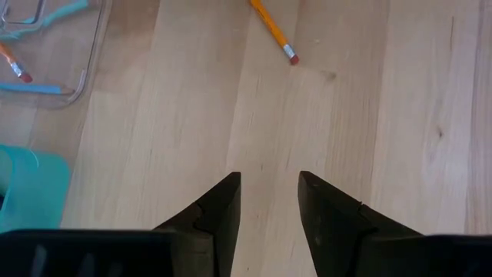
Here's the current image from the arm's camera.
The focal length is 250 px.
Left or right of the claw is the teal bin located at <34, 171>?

Left, I think.

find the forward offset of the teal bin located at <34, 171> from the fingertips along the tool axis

6.9 cm or so.

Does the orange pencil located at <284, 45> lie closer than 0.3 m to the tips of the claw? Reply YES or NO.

YES

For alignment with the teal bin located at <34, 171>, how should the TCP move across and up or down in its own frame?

It's 17.1 cm left and 3.0 cm down.

